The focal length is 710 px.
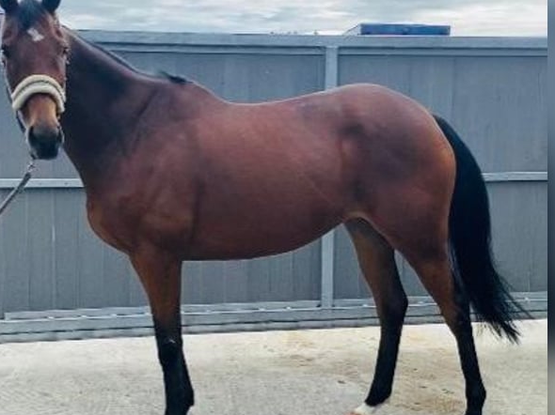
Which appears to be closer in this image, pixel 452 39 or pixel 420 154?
pixel 420 154

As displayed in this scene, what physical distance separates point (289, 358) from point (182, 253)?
148cm

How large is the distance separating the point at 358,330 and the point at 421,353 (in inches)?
22.2

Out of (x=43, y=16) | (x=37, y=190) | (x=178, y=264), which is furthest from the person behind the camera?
(x=37, y=190)

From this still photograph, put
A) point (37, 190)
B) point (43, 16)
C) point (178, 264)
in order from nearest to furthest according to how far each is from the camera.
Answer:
point (43, 16)
point (178, 264)
point (37, 190)

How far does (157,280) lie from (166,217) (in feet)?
0.78

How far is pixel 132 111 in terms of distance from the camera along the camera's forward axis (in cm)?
268

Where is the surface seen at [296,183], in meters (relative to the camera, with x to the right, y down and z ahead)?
(0.08, -0.09, 2.80)

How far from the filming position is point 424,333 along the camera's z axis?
14.4 ft

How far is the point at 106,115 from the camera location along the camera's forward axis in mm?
2619

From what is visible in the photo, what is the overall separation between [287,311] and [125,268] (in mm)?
1040

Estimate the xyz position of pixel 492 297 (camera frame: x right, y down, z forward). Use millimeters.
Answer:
(895, 374, 2982)

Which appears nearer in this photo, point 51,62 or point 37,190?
point 51,62

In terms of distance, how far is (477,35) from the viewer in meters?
4.50

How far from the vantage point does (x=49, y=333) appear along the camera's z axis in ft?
14.0

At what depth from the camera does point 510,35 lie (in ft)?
14.9

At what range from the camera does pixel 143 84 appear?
2.73 meters

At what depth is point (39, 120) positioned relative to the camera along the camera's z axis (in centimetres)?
217

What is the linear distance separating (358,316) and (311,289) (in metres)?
0.35

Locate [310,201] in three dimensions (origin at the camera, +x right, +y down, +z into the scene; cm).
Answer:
(13, -2, 282)

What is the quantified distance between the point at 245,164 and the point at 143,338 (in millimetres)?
1954

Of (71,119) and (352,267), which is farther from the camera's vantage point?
(352,267)

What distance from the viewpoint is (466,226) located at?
2.96 m
